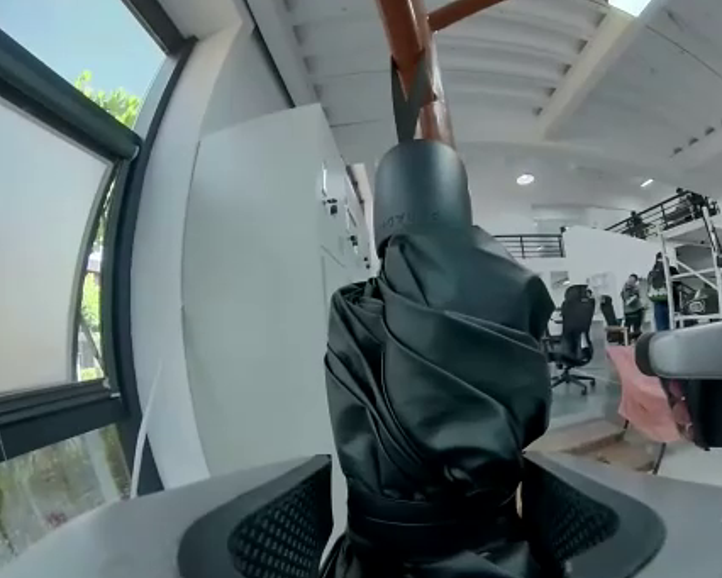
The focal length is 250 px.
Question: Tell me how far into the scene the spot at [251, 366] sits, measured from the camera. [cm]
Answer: Close to 61.8 cm.

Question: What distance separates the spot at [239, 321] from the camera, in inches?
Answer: Roughly 25.3 in.

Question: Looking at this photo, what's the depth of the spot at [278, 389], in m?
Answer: That's 0.596 m.

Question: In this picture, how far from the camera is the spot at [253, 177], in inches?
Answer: Around 27.7 in.

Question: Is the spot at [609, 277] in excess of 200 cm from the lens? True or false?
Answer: True.

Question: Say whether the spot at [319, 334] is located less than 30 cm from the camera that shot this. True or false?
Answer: False.

